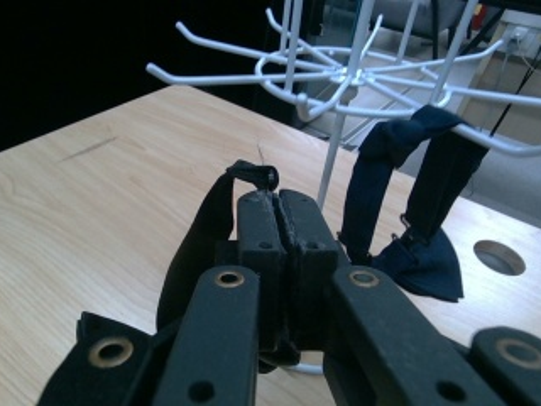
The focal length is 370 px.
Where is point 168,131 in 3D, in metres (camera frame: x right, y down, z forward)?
(-0.149, -0.105, 0.526)

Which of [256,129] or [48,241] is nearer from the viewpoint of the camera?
[48,241]

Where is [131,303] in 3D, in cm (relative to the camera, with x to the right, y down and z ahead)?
(-11.9, 8.6, 30.4)

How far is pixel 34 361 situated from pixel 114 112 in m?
0.398

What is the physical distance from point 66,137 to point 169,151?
14.6 centimetres

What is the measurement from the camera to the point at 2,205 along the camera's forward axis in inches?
14.66

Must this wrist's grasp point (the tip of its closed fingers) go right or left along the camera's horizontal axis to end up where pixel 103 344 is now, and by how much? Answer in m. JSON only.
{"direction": "left", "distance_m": 0.027}

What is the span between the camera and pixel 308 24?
4.635 feet

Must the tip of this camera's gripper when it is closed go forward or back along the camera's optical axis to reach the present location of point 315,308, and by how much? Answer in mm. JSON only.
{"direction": "back", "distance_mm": 30}

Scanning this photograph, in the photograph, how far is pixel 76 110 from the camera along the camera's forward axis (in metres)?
0.971

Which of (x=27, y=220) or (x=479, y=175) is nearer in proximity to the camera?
(x=27, y=220)

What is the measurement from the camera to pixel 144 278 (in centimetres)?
32.6

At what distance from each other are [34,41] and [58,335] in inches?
31.37

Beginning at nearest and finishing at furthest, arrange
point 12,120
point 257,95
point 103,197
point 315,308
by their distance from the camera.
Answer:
point 315,308 → point 103,197 → point 12,120 → point 257,95

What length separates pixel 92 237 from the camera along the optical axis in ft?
1.161

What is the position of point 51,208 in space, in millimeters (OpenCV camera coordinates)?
(-236, 6, 378)

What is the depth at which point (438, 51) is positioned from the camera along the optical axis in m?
3.209

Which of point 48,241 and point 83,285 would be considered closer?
point 83,285

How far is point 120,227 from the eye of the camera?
14.53 inches

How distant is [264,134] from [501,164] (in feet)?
5.750

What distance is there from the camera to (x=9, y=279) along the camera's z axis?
12.03 inches

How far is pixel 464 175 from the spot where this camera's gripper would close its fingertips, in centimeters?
10.1

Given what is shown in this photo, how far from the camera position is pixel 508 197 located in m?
1.674

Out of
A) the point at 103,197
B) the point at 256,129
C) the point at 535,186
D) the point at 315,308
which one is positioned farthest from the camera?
the point at 535,186

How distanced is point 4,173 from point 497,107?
1.470m

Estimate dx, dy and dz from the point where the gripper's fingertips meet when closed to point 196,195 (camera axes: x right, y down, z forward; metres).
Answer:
(-0.086, -0.015, 0.309)

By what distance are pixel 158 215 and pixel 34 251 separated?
0.398ft
